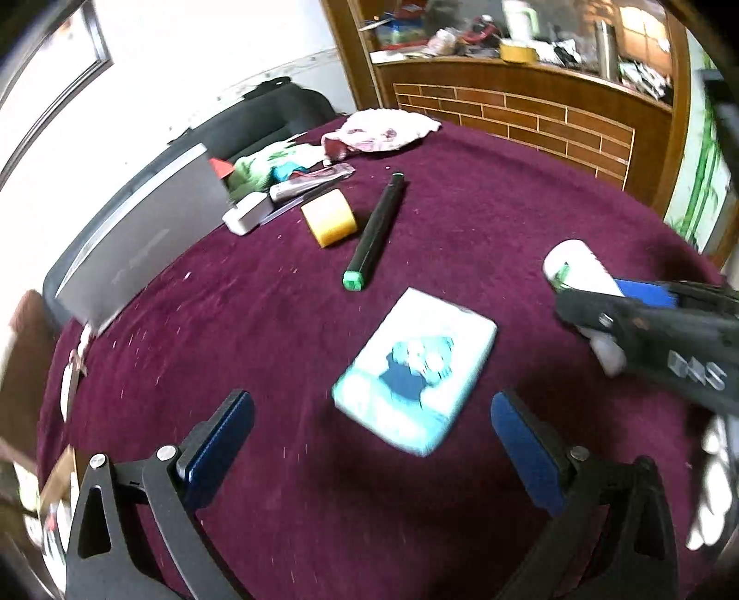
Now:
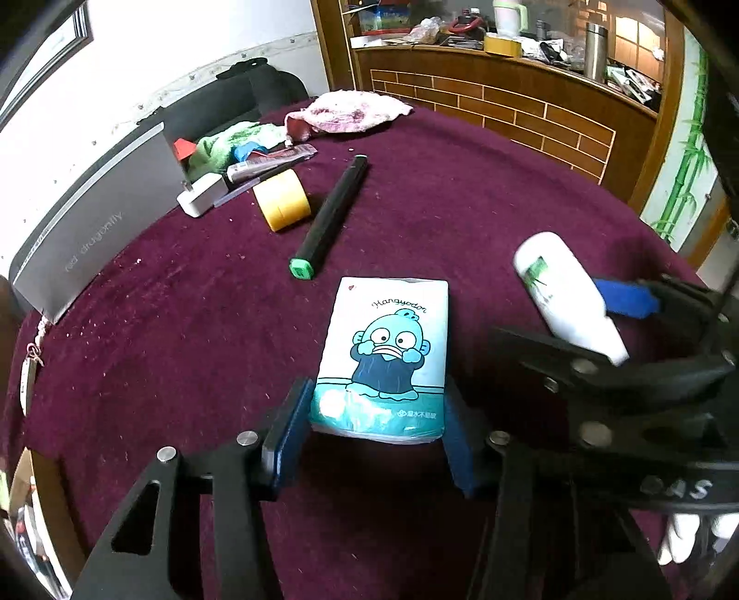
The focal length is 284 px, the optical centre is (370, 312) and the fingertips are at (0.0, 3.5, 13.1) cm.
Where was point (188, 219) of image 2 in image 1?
[236, 236]
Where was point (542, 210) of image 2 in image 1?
[567, 217]
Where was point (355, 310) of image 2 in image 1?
[407, 314]
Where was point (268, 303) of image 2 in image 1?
[323, 312]
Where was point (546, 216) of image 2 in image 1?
[571, 223]
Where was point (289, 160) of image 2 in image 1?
[329, 179]
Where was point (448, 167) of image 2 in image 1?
[478, 179]
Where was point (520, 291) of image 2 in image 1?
[549, 293]
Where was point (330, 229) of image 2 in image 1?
[376, 243]
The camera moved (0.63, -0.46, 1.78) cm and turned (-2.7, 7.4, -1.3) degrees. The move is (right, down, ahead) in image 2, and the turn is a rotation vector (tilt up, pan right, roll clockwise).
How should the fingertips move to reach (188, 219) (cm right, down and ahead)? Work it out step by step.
In image 1: (236, 236)
Lens distortion: too large to triangulate
Depth by eye ≈ 23.9 cm
Right of the camera ≈ -19.0 cm
Down from the camera ≈ -9.7 cm
Offset = (right, down, depth) − fingertips = (-19.0, -9.7, 23.9) − (0.0, 3.5, 13.1) = (-19.0, -13.2, 10.8) cm
Between the fingers? no
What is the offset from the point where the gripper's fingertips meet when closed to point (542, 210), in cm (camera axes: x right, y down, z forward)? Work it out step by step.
In image 1: (567, 217)
Lens distortion: too large to triangulate
Depth by eye ≈ 18.3 cm
Right of the camera ≈ 13.5 cm
Down from the camera ≈ -8.0 cm
Offset = (right, down, depth) − fingertips = (13.5, -8.0, 18.3) − (0.0, 3.5, 13.1) = (13.5, -11.5, 5.2) cm
Between the fingers? no
